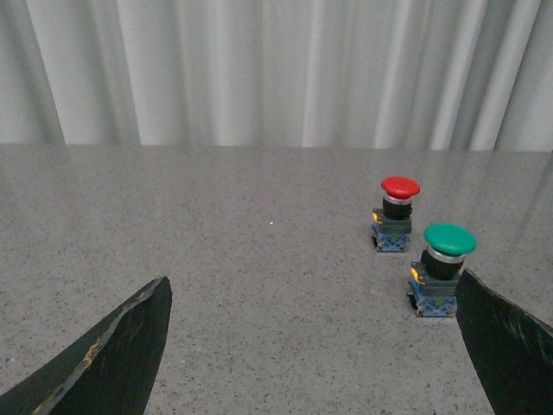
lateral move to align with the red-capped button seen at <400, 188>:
11.4 cm to the right
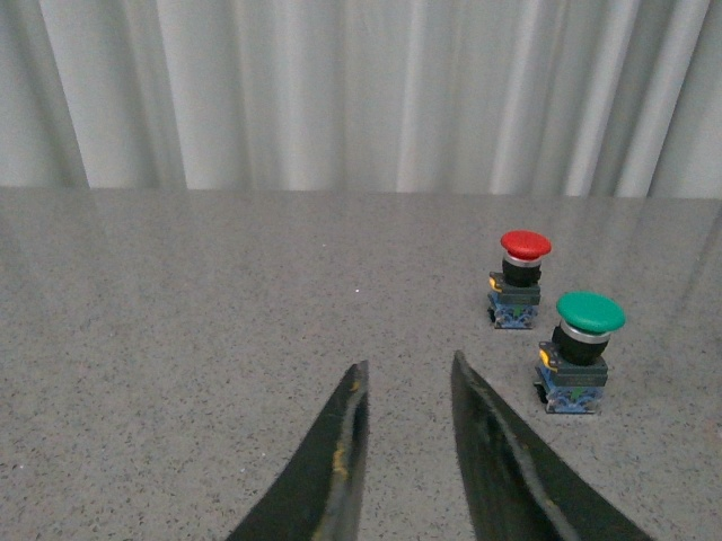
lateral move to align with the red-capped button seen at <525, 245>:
11.6 cm to the right
